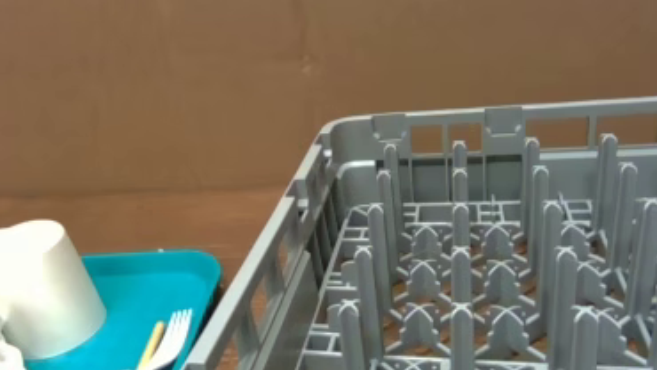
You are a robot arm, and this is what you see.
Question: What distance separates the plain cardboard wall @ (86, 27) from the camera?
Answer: 60.8 cm

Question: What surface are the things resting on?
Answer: A brown, wood-look surface

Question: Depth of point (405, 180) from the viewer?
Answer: 50.6 cm

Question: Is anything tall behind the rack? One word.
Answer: Yes

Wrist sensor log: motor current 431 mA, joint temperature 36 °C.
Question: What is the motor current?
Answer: The motor current is 431 mA.

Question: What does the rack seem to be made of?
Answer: The rack seems to be made of molded plastic.

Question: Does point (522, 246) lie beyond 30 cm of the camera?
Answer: yes

